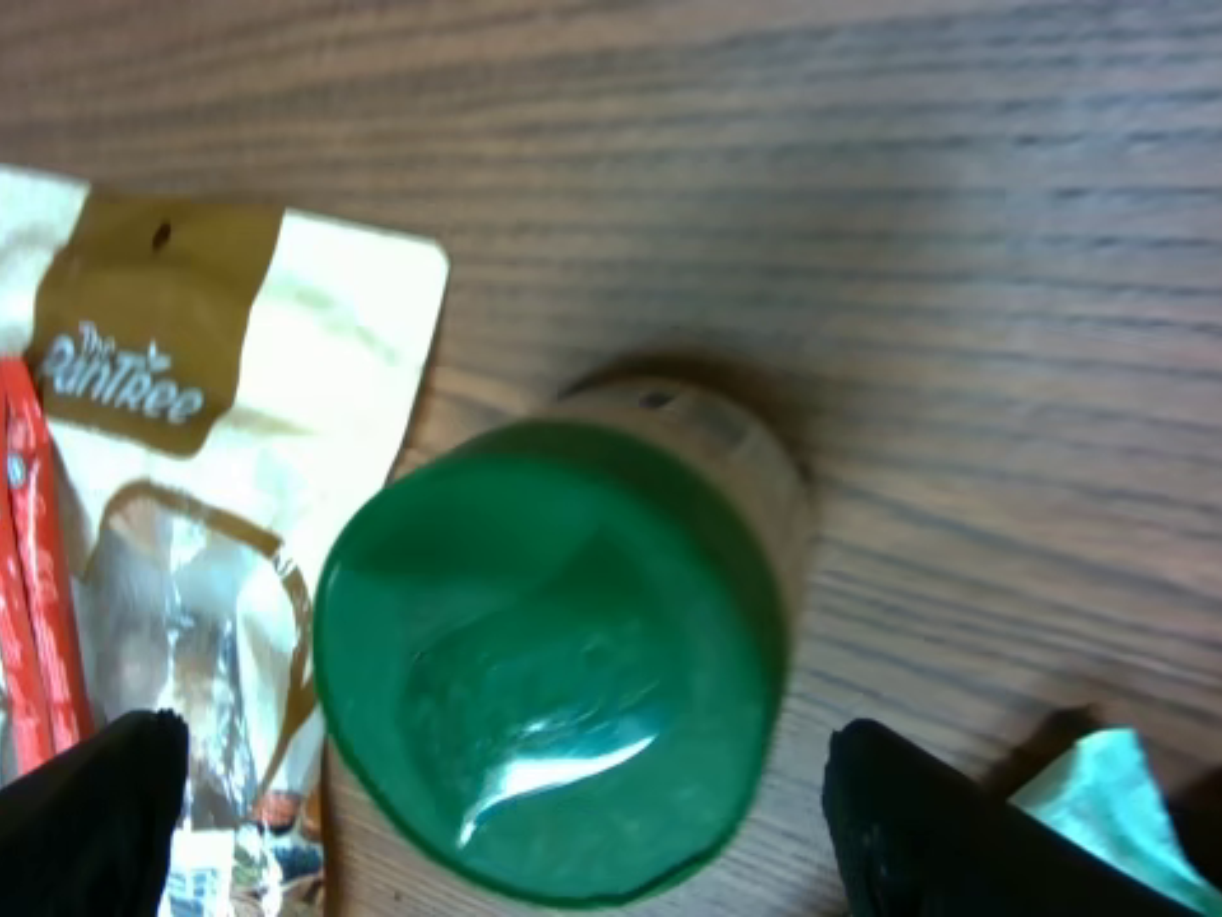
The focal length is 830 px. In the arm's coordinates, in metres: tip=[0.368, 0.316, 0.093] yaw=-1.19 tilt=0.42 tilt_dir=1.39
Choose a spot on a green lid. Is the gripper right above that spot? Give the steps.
Green lid: at (548, 620)
Where the gripper would land: (532, 722)
Error right in the image ≈ 0.001 m
Error up in the image ≈ 0.014 m
Image right, in the arm's axes = (cos(yaw), sin(yaw)) = (cos(-1.19), sin(-1.19)) = (0.372, -0.928)
Image up, in the arm's axes = (-sin(yaw), cos(yaw)) = (0.928, 0.372)
Move = error right × image right + error up × image up = 0.001 × (0.372, -0.928) + 0.014 × (0.928, 0.372) = (0.013, 0.004) m
Goal = tip + move = (0.368, 0.316) + (0.013, 0.004) = (0.381, 0.320) m
Distance to move = √(0.013² + 0.004²) = 0.014 m
Lined up (within 0.02 m)? 0.014 < 0.02, so yes
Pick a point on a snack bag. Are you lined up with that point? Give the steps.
Snack bag: at (220, 327)
Where the gripper would land: (532, 722)
Error right in the image ≈ -0.109 m
Error up in the image ≈ 0.043 m
Image right, in the arm's axes = (cos(yaw), sin(yaw)) = (cos(-1.19), sin(-1.19)) = (0.372, -0.928)
Image up, in the arm's axes = (-sin(yaw), cos(yaw)) = (0.928, 0.372)
Move = error right × image right + error up × image up = -0.109 × (0.372, -0.928) + 0.043 × (0.928, 0.372) = (-0.001, 0.117) m
Goal = tip + move = (0.368, 0.316) + (-0.001, 0.117) = (0.367, 0.433) m
Distance to move = √((-0.001)² + 0.117²) = 0.117 m
Lined up (within 0.02 m)? 0.117 ≥ 0.02, so no
